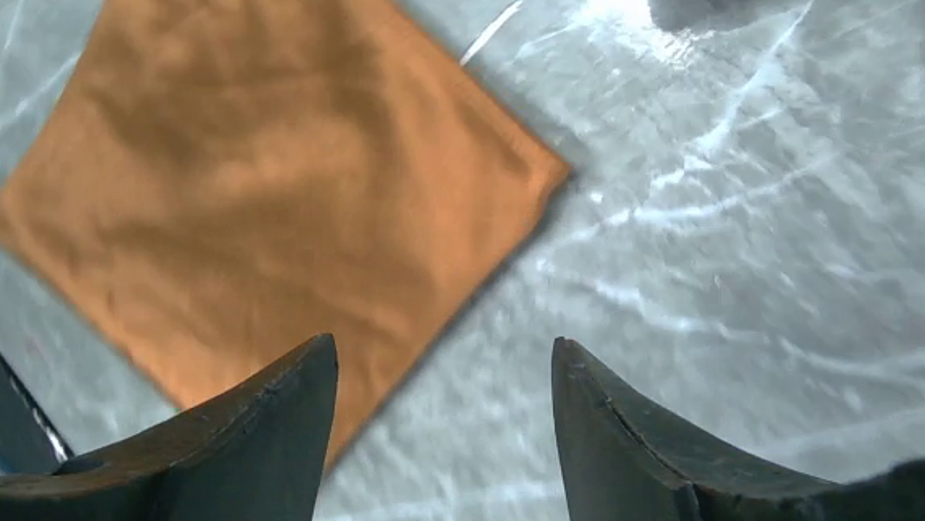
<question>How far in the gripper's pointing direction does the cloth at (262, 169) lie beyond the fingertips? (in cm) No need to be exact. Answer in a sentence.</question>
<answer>That'd be 15cm.</answer>
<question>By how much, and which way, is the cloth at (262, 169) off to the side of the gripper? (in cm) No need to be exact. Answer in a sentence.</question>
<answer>That's 9cm to the left.</answer>
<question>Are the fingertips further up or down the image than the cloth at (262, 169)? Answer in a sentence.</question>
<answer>In the image, the fingertips appear further down.</answer>
